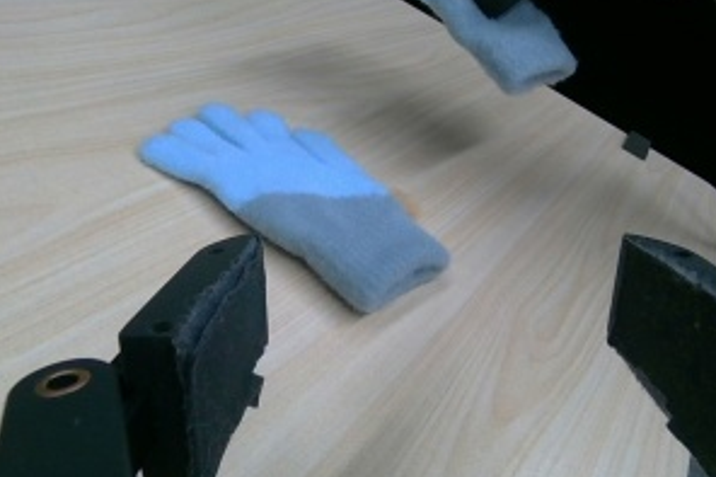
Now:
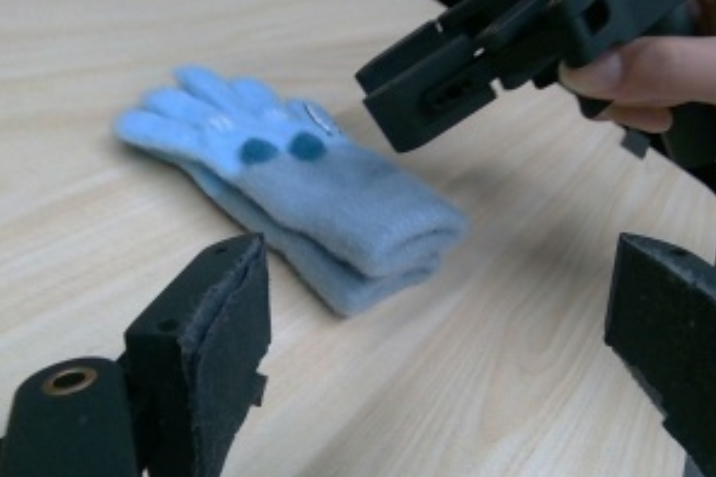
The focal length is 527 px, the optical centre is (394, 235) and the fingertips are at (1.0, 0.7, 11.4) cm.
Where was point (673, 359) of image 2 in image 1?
[647, 327]
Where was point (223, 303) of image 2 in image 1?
[243, 273]
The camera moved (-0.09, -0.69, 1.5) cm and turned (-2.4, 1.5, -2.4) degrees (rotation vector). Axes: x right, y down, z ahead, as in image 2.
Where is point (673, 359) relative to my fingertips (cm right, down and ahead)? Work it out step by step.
Match in image 1: (647, 327)
Lens distortion: small
Corrected for the turn = (647, 327) rotated by (2.4, -1.5, 2.4) degrees = (625, 313)
Shift in x = 625 − 673 = -48 px
Pixels from centre = 625 − 394 = 231 px
Depth = (focal length × move right − pixels from centre × move ahead) ÷ shift = (527 × (-0.09) − 231 × 1.5) ÷ (-48) = (-47.43 − 346.5) ÷ (-48) = -393.93 ÷ (-48) = 8.2 cm
Right of the camera = (x − centre x) × depth ÷ focal length = (673 − 394) × 8.2 ÷ 527 = 4.3 cm
Down from the camera = (y − centre y) × depth ÷ focal length = (359 − 235) × 8.2 ÷ 527 = 1.9 cm
Offset = (right, down, depth) − fingertips = (4.3, 1.9, 8.2) − (1.0, 0.7, 11.4) = (3.3, 1.2, -3.2) cm
Between the fingers? maybe
